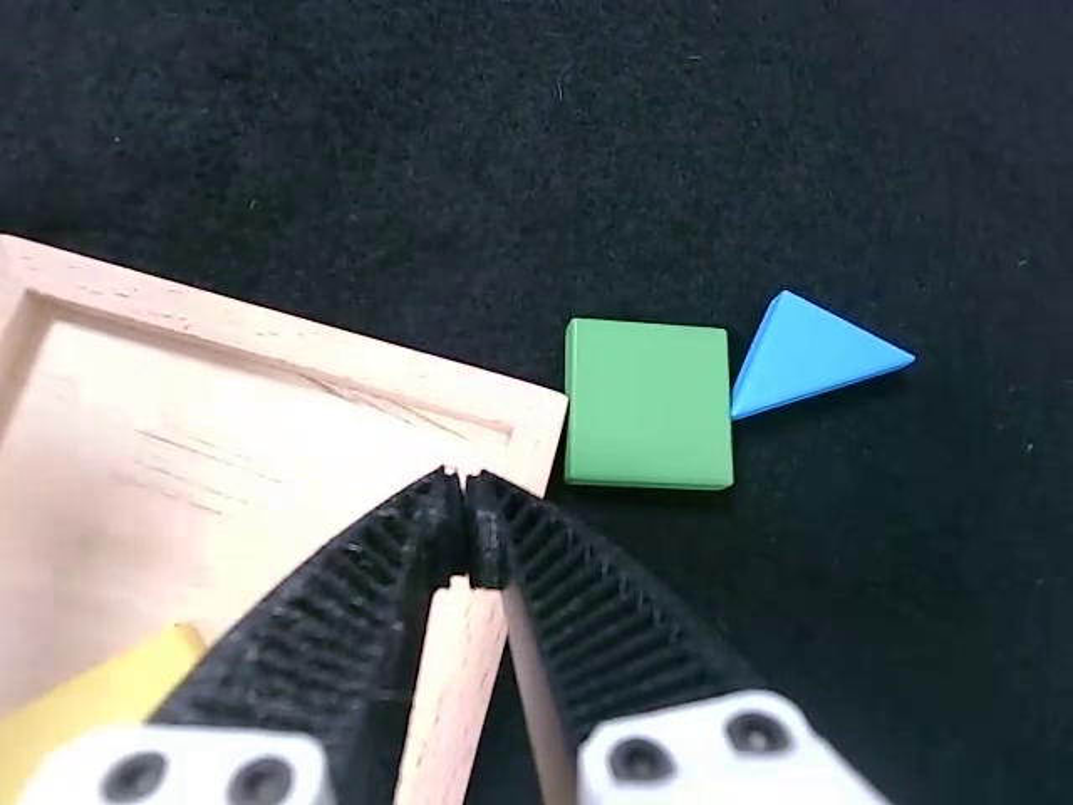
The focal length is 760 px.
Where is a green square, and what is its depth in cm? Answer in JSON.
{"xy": [646, 384], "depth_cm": 16.5}
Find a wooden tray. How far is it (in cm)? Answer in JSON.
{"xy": [195, 435], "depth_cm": 15.8}
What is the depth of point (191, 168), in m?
0.174
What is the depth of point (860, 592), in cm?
16.8
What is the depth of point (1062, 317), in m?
0.193
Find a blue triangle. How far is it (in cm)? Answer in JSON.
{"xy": [807, 353], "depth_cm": 17.2}
